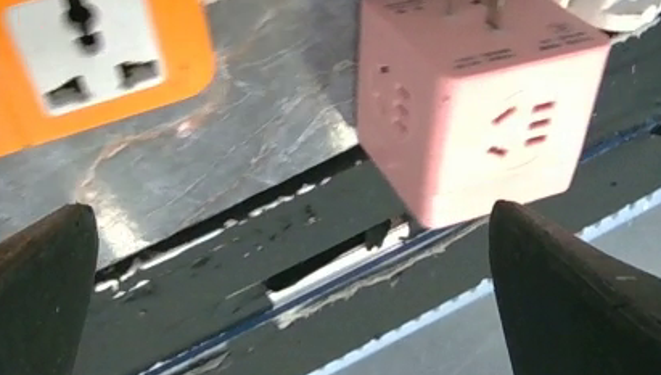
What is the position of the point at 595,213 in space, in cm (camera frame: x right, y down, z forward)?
(13.7, 1.3, 36.8)

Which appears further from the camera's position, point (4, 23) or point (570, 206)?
point (570, 206)

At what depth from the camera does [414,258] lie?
329 millimetres

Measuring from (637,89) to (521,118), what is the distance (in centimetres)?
14.0

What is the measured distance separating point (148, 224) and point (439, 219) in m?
0.11

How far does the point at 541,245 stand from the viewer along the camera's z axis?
12.1 cm

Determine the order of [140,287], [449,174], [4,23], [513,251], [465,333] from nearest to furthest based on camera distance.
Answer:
[513,251] → [4,23] → [449,174] → [140,287] → [465,333]

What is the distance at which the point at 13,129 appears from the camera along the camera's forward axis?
0.590ft

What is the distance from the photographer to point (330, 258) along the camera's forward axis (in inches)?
12.24

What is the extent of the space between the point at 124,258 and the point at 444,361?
0.21 meters

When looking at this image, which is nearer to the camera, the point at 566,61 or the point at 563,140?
the point at 566,61

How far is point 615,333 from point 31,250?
89 millimetres

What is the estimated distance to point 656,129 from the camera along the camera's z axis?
34.2cm

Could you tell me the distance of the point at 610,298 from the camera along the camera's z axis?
0.315 ft

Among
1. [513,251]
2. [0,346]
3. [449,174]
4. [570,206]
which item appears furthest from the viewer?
[570,206]

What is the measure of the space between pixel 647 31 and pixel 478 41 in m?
0.13

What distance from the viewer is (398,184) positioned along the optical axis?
9.43 inches

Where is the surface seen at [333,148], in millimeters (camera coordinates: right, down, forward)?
(1, -16, 273)

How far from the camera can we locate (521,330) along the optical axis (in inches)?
5.18

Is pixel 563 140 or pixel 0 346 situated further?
pixel 563 140

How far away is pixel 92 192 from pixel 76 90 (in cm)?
6.4

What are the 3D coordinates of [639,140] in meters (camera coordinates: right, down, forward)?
(0.149, -0.023, 0.342)

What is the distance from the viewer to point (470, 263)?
0.35 m
